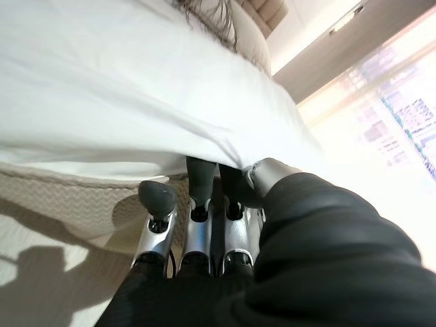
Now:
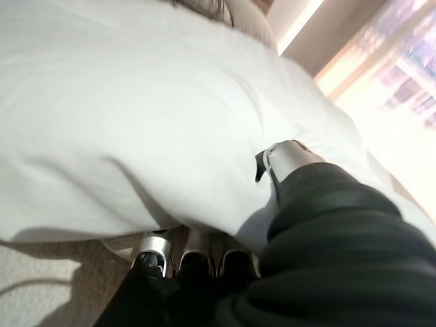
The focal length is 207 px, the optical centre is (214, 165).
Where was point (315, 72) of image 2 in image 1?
[299, 100]
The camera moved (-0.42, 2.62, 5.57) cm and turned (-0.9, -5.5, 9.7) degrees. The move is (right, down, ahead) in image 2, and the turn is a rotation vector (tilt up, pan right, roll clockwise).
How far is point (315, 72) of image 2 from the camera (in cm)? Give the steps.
Match in image 1: (299, 100)
Lens distortion: small
With the camera's turn undone = (299, 100) rotated by (0.9, 5.5, -9.7) degrees = (310, 78)
Disparity in y = 78 - 72 = 6 px, too small to triangulate
Depth by eye ≈ 250.9 cm
